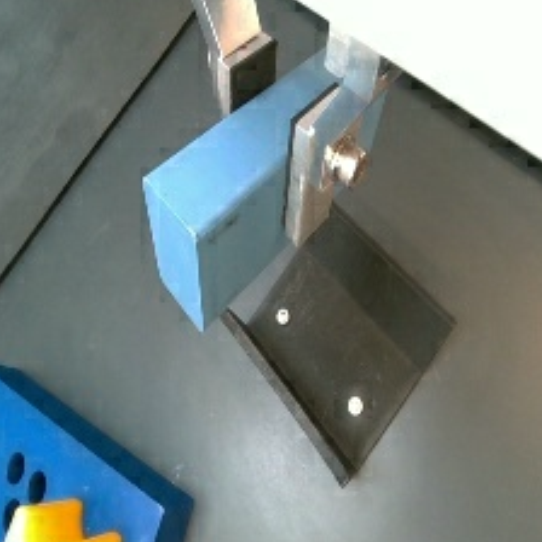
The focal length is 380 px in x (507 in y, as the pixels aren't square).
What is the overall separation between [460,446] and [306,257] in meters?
0.15

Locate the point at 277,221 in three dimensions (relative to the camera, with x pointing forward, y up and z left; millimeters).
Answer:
(145, 14, -2)

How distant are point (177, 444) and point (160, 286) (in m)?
0.11

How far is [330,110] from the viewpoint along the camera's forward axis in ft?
0.40

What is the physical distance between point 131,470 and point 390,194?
0.27 m

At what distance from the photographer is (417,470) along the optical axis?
0.27m

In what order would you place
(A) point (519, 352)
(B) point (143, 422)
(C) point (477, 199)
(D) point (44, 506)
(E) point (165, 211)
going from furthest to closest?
(B) point (143, 422)
(C) point (477, 199)
(A) point (519, 352)
(D) point (44, 506)
(E) point (165, 211)

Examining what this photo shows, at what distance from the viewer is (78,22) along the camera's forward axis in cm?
38.8

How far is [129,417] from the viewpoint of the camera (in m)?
0.34

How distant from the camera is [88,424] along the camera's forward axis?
336mm

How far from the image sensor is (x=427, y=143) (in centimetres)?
32.6

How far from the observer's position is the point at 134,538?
0.845ft

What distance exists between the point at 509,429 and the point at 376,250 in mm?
125

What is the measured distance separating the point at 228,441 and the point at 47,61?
34.8 cm

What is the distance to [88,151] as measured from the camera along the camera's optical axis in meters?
0.42

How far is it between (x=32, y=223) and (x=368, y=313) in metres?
0.37

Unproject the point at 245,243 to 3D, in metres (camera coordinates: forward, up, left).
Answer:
(0.134, 0.007, 0.009)

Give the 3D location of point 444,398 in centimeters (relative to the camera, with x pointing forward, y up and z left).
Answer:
(27.6, -6.8, -12.3)

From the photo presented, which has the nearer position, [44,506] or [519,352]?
[44,506]

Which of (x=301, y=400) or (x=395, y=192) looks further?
(x=395, y=192)

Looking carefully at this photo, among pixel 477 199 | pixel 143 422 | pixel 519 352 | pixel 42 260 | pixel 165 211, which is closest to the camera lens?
pixel 165 211

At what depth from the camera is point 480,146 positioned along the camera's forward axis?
1.028ft

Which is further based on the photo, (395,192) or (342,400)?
(395,192)
